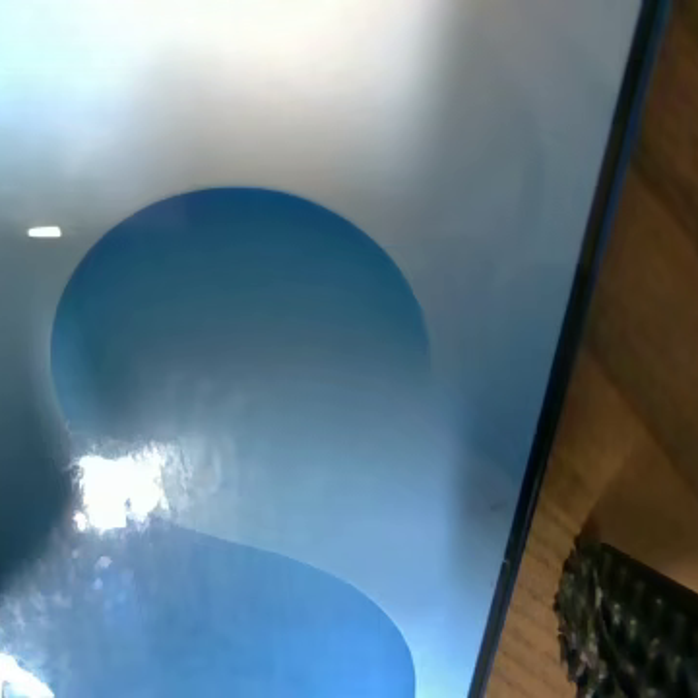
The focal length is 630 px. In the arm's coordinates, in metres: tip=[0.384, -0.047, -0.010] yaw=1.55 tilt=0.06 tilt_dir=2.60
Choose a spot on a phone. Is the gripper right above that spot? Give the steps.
Phone: pixel (251, 202)
Going straight down, the gripper lands at: (257, 573)
Gap right in the image ~ -0.001 m
Gap up in the image ~ 0.056 m
Image right, in the arm's axes = (cos(yaw), sin(yaw)) = (cos(1.55), sin(1.55)) = (0.021, 1.000)
Image up, in the arm's axes = (-sin(yaw), cos(yaw)) = (-1.000, 0.021)
Move = gap right * image right + gap up * image up = -0.001 * (0.021, 1.000) + 0.056 * (-1.000, 0.021) = (-0.056, 0.000) m
Target = tip + move = (0.384, -0.047) + (-0.056, 0.000) = (0.328, -0.047) m
Length of the move = sqrt((-0.056)**2 + 0.000**2) = 0.056 m
Lined up (within 0.02 m)? 0.056 >= 0.02, so no
